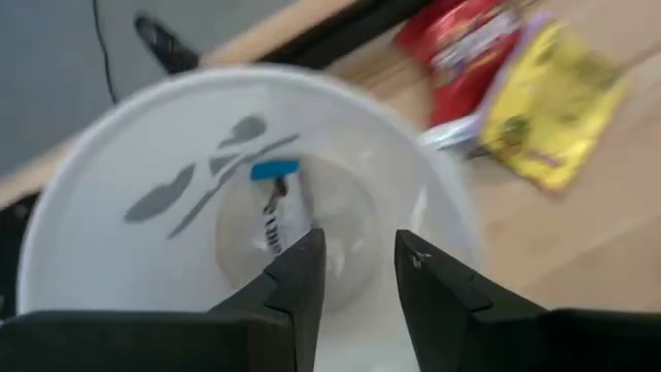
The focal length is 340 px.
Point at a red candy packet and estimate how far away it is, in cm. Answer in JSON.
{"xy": [460, 36], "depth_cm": 19.3}
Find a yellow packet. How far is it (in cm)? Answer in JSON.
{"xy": [559, 97], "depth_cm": 19.5}
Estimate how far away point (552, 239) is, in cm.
21.0
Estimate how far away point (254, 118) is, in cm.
13.4
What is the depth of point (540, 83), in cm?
19.1
